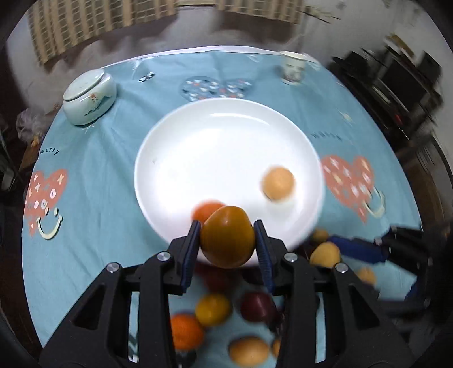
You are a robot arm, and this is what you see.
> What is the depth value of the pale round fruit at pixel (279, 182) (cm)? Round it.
21 cm
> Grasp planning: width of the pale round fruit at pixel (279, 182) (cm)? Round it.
4 cm
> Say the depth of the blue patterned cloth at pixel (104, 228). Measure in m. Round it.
0.19 m
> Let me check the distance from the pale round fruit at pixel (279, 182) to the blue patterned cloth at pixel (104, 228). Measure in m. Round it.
0.24 m
